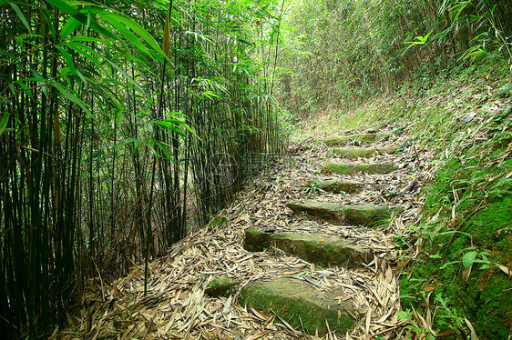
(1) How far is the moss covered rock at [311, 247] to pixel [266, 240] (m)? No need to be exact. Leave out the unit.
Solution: 0.3
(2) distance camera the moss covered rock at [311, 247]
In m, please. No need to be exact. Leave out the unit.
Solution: 1.6
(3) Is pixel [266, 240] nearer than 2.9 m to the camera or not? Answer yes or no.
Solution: Yes.
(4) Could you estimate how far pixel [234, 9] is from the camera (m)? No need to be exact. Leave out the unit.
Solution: 2.0
